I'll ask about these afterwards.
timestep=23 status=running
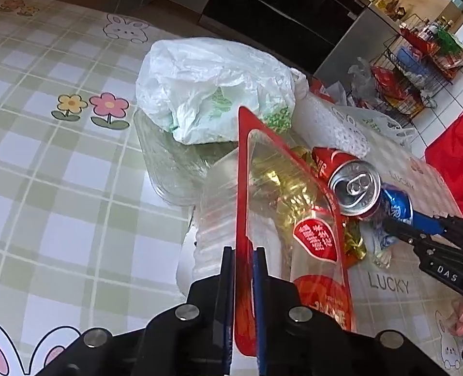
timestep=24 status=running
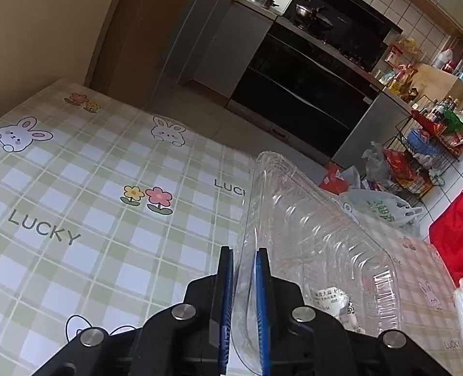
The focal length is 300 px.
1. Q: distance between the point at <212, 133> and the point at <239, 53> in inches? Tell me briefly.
Around 26 inches.
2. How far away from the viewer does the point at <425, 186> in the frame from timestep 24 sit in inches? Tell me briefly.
Roughly 61 inches from the viewpoint.
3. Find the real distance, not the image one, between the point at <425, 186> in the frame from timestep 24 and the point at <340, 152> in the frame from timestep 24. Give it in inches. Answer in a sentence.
That's roughly 30 inches.
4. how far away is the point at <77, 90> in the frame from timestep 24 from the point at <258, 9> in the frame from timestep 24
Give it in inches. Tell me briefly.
Close to 66 inches.
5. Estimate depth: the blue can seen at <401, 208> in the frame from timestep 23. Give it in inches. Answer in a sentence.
The blue can seen at <401, 208> in the frame from timestep 23 sits about 11 inches away.
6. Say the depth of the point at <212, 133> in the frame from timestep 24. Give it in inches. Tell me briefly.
70 inches, roughly.
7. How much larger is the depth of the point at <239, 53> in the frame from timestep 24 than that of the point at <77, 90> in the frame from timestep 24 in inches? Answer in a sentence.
My estimate is 56 inches.
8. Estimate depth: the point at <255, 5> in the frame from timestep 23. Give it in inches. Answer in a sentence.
The point at <255, 5> in the frame from timestep 23 sits about 67 inches away.
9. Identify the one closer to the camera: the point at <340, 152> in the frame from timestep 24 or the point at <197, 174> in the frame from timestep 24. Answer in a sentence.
The nearer one is the point at <197, 174> in the frame from timestep 24.
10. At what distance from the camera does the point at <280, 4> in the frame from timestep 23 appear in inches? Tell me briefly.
66 inches, roughly.
